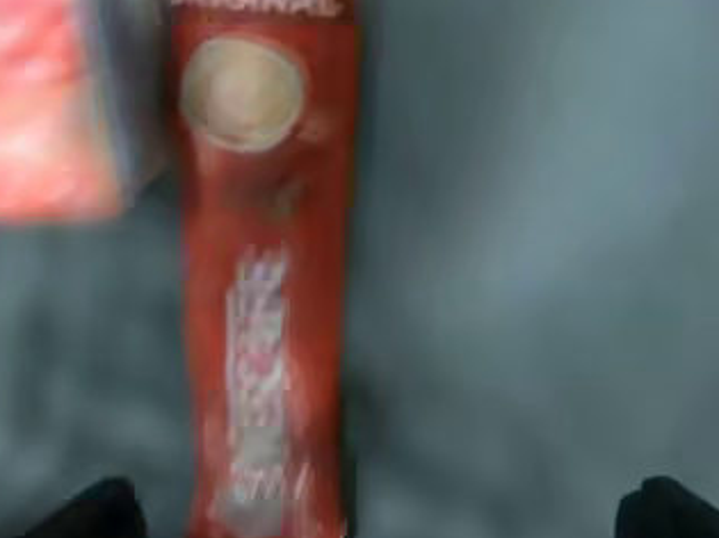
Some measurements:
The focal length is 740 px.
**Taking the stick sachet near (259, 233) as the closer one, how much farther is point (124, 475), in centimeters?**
3.9 cm

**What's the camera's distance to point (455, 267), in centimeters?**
13.3 cm

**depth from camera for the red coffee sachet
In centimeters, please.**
12.8 cm

